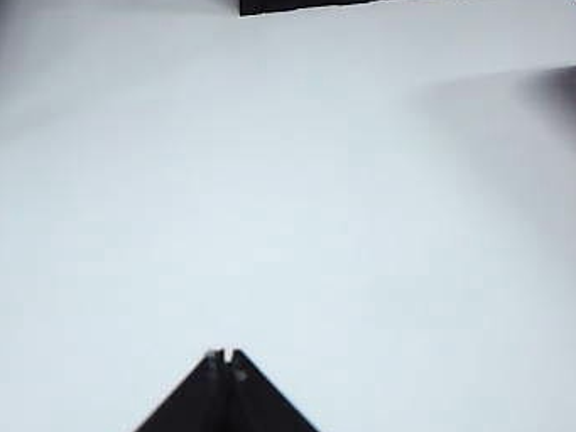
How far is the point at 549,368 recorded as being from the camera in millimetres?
268

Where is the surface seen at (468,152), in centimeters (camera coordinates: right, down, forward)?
(8.8, -3.1, 38.4)

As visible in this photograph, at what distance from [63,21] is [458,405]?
1.372ft

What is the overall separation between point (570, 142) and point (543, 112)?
0.03 metres

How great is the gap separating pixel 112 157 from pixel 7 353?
13.9cm

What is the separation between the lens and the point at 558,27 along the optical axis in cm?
50.9

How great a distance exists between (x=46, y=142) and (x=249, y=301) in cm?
17.0

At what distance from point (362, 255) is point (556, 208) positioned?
0.09 meters

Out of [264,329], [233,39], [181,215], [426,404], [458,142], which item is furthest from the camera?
[233,39]

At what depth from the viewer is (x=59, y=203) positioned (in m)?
0.35

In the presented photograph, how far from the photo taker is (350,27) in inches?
20.44

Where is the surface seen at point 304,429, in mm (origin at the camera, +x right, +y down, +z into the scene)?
(2, 28, 100)

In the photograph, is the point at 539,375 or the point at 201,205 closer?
the point at 539,375

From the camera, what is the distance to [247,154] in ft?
1.27

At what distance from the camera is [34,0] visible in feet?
1.92

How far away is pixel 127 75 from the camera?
46.9cm

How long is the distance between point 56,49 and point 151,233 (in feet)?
0.75

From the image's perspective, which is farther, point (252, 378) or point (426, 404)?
point (426, 404)

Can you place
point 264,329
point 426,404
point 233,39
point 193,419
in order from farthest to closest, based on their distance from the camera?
point 233,39 > point 264,329 > point 426,404 > point 193,419

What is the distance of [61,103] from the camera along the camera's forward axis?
43.7cm

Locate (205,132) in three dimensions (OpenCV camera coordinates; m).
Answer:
(-0.044, -0.045, 0.405)

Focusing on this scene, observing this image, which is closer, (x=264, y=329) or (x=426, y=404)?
(x=426, y=404)

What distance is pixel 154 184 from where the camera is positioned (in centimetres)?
36.5
